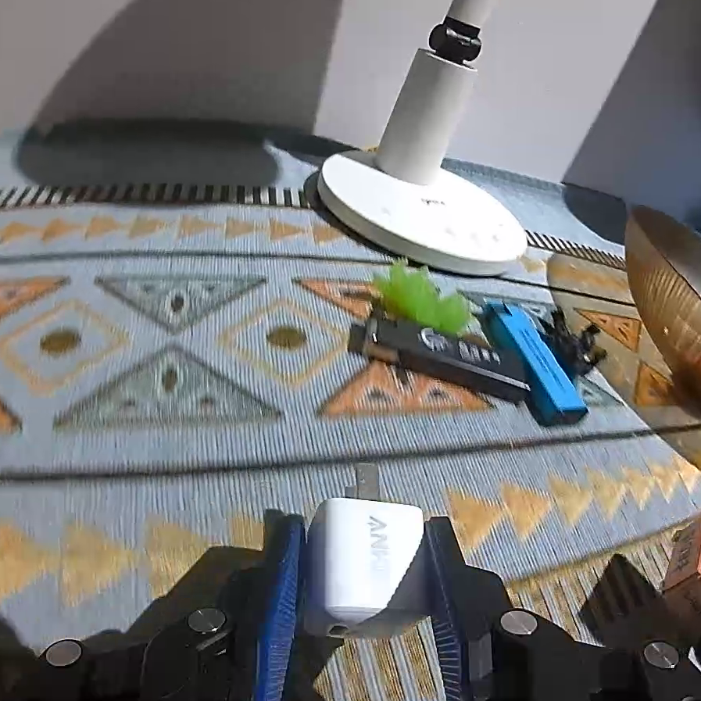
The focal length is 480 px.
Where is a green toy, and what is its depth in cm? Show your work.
Pixel: (419, 298)
Opposite edges: (373, 281), (473, 315)
Size in pixels = sqrt((473 - 373)**2 + (315 - 281)**2) = 106 px
Real size ~ 5.2 cm
Depth = focal length * real size / size in pixels = 480 * 5.2 / 106 = 23.5 cm
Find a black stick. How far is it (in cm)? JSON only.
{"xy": [435, 353], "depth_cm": 21.0}
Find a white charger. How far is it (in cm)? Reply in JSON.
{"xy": [363, 572], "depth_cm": 10.2}
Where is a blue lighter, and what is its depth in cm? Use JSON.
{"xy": [538, 363], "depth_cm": 22.9}
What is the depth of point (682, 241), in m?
0.367
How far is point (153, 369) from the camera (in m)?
0.175
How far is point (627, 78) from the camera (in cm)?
34.2
